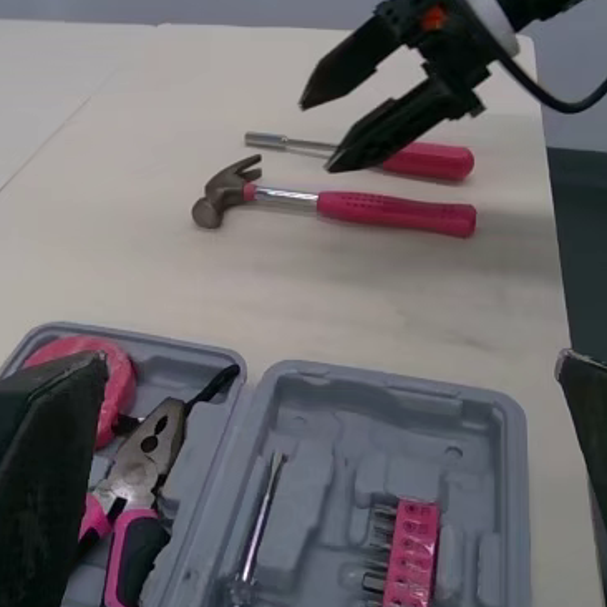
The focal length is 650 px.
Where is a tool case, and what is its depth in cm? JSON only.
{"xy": [367, 438], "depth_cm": 29.2}
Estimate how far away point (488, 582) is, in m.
0.236
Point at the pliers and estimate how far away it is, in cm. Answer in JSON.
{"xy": [120, 501], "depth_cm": 26.9}
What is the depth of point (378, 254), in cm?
39.7
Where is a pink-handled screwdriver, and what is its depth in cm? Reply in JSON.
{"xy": [433, 161], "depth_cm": 44.3}
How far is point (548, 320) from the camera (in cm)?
35.0
